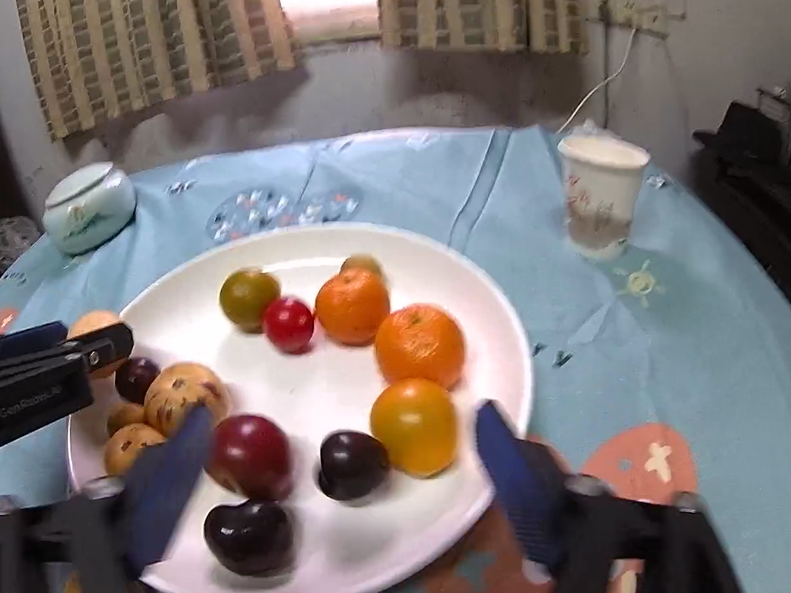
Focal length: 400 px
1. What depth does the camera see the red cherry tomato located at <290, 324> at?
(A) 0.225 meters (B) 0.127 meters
A
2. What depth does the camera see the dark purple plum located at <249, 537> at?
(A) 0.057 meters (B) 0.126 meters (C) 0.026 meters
B
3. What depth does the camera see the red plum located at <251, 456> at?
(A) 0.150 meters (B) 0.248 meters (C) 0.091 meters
A
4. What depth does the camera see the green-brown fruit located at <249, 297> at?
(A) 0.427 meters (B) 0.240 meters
B
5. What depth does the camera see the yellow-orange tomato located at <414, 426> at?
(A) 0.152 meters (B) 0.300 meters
A
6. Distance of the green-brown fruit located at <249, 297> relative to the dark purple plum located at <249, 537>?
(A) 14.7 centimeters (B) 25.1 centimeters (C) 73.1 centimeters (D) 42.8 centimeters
A
